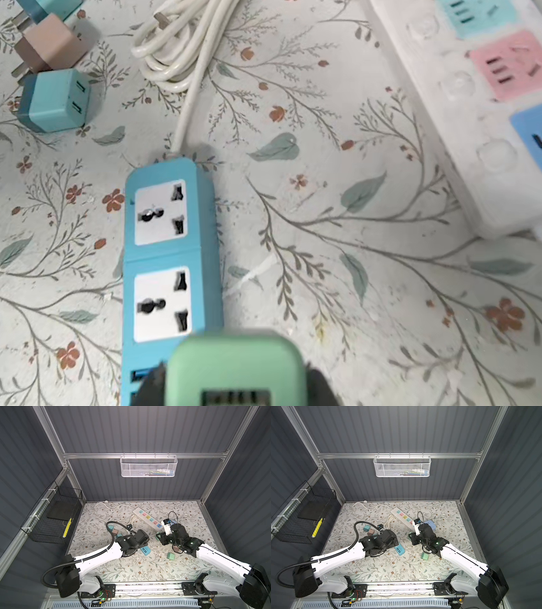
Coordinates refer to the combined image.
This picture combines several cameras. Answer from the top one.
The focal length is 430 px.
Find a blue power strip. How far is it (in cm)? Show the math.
Position in the image: (171, 252)
Endpoints: (123, 288), (221, 289)
Size in the image = sqrt((221 - 123)^2 + (289 - 288)^2) = 98 px
True size: about 5.6 cm
Distance = focal length * true size / size in the image = 430 * 5.6 / 98 = 24.6 cm
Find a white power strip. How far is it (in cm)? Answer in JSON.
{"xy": [476, 41], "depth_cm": 24.2}
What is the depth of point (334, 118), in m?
0.282
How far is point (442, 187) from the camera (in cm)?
24.5
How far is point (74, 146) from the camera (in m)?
0.336
